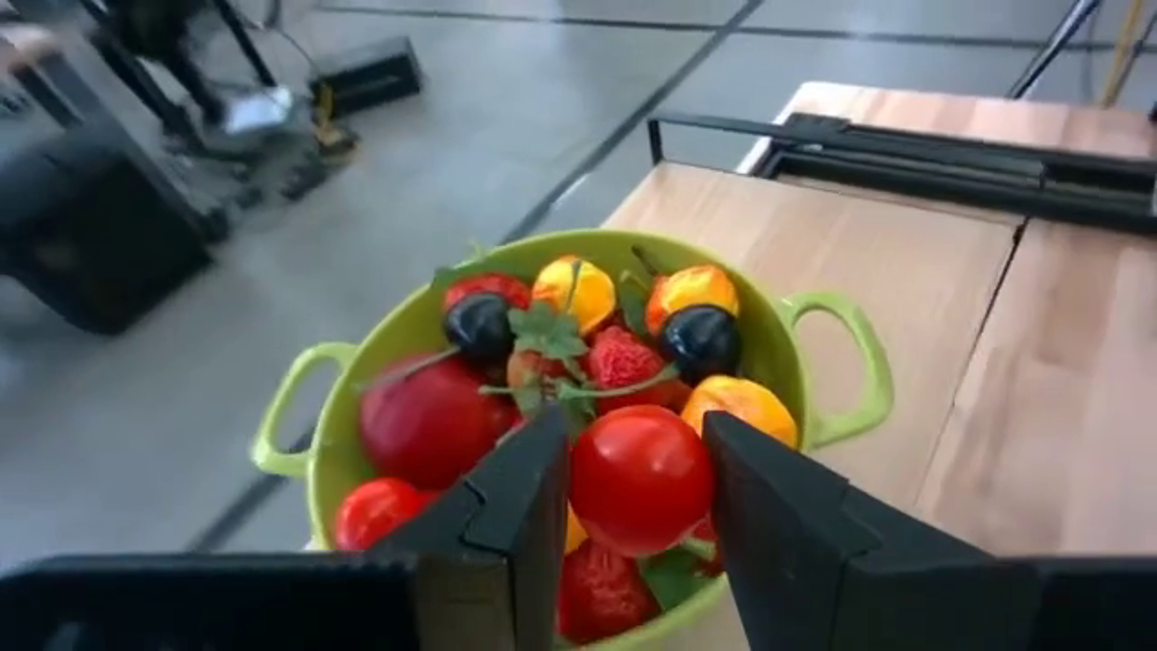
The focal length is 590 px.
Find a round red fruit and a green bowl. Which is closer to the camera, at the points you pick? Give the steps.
Round red fruit: pixel (640, 462), depth ≈ 9.1 cm
Green bowl: pixel (331, 463), depth ≈ 17.8 cm
Depths: 9.1 < 17.8
Closer to the camera: round red fruit
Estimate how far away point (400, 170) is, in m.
2.60
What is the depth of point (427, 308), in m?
0.22
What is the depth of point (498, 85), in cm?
297.8
